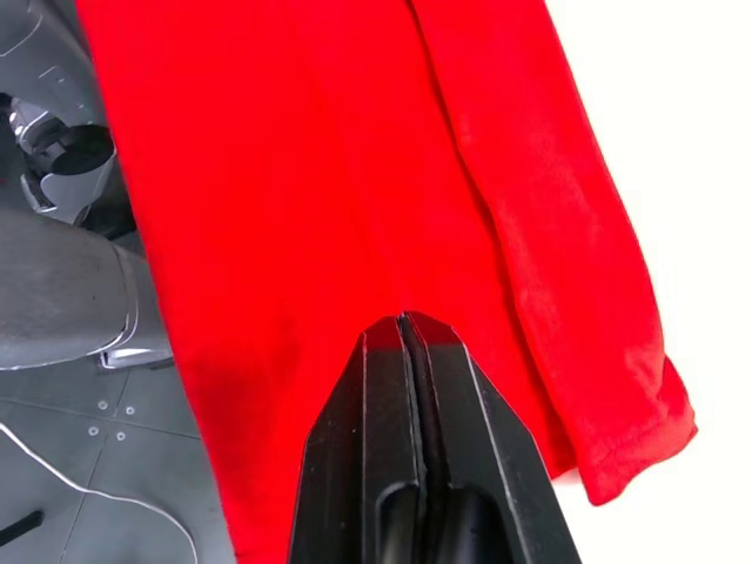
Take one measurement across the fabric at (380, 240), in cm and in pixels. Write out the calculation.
Real size ~ 18.8 cm
Edges: (161, 301), (609, 177)
Apparent size = sqrt((609 - 161)**2 + (301 - 177)**2) = 465 px
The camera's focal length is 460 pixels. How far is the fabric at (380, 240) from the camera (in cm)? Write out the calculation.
Distance = focal length * real size / apparent size = 460 * 18.8 / 465 = 18.6 cm
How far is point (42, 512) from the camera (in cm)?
76.8
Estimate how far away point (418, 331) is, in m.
0.079
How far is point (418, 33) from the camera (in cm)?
19.3
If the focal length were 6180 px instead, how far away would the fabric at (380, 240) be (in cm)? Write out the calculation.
Distance = focal length * real size / apparent size = 6180 * 18.8 / 465 = 249.9 cm
